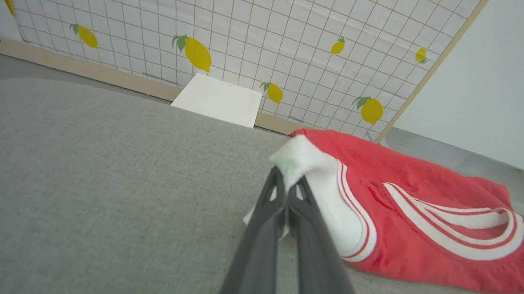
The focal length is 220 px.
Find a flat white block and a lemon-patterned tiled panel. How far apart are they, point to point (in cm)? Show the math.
Flat white block: pixel (218, 101), depth ≈ 64.8 cm
Lemon-patterned tiled panel: pixel (283, 41), depth ≈ 62.7 cm
Gap in the image plane ≈ 24.8 cm
Depth gap = 64.8 − 62.7 = 2.1 cm
Distance = √(gap in the image plane² + depth gap²) = √(24.8² + 2.1²) = 24.9 cm
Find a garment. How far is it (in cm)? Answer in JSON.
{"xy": [443, 220], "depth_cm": 20.5}
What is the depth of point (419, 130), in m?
1.024
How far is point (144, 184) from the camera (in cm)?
16.7
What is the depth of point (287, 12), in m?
0.576
